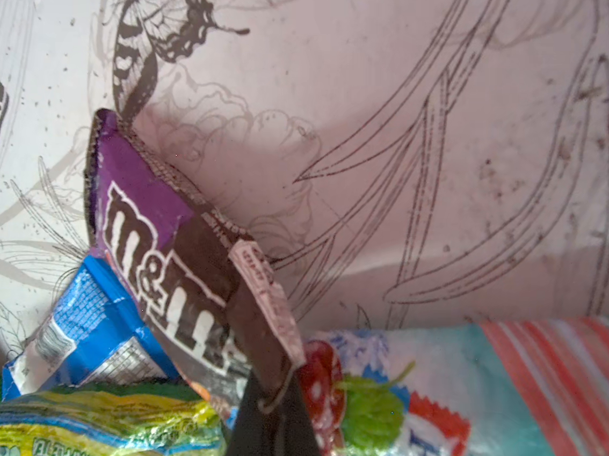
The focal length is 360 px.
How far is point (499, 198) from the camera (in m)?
0.095
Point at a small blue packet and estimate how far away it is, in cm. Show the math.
Location: (94, 343)
Endpoints: (77, 273), (90, 382)
Size in pixels = sqrt((90 - 77)^2 + (382 - 273)^2) = 110 px
Physical size ≈ 4.9 cm
Depth = focal length * physical size / size in pixels = 360 * 4.9 / 110 = 16.0 cm
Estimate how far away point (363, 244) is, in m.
0.114
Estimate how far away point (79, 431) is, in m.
0.148
